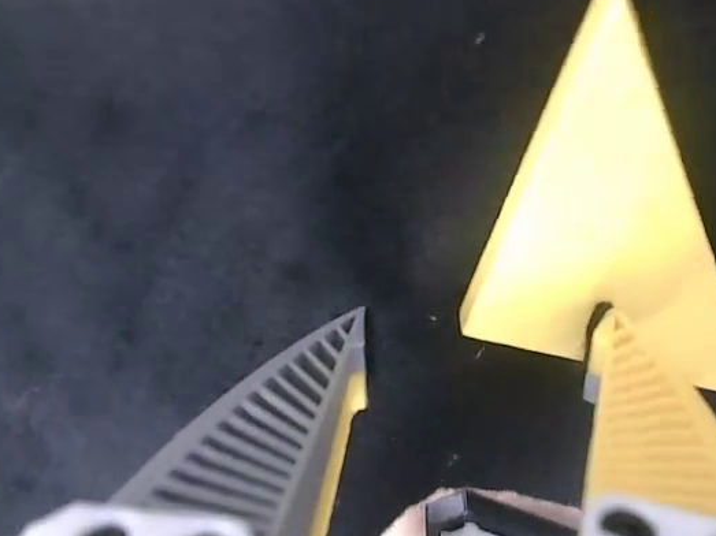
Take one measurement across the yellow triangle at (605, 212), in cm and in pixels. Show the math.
Actual span ≈ 3.9 cm
Edges: (483, 253), (687, 185)
Apparent span = √((687 − 483)² + (253 − 185)²) = 215 px
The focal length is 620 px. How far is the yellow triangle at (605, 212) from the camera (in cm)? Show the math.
Depth = focal length × actual span / apparent span = 620 × 3.9 / 215 = 11.2 cm
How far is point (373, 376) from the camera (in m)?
0.139
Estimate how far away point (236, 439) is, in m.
0.091
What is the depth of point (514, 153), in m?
0.112
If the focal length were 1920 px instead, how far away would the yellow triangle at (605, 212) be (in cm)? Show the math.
Depth = focal length × actual span / apparent span = 1920 × 3.9 / 215 = 34.8 cm
